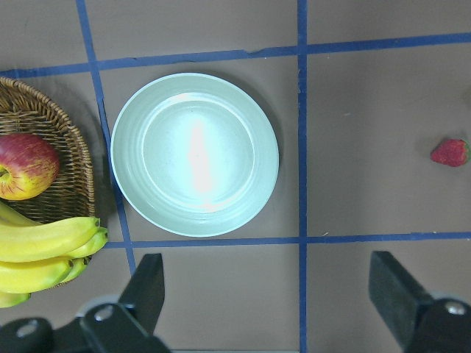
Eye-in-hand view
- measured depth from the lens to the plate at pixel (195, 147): 411 millimetres
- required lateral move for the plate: left
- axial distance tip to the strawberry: 233 millimetres
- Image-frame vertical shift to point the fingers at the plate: up
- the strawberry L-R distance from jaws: 216 millimetres right
